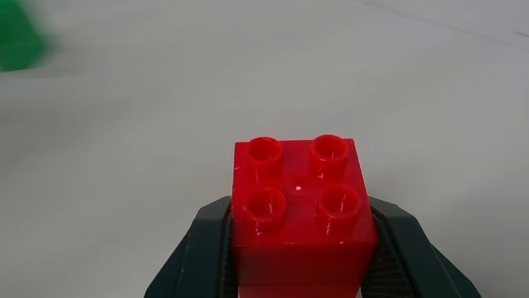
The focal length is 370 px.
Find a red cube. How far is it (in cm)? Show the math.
Location: (299, 216)
Endpoints: (233, 226), (372, 221)
Apparent size = √((372 - 233)² + (226 - 221)²) = 139 px
Physical size ≈ 2.9 cm
Distance = focal length · physical size / apparent size = 370 · 2.9 / 139 = 7.7 cm
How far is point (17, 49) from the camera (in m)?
0.219
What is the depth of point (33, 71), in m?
0.226
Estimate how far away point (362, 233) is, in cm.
7.5
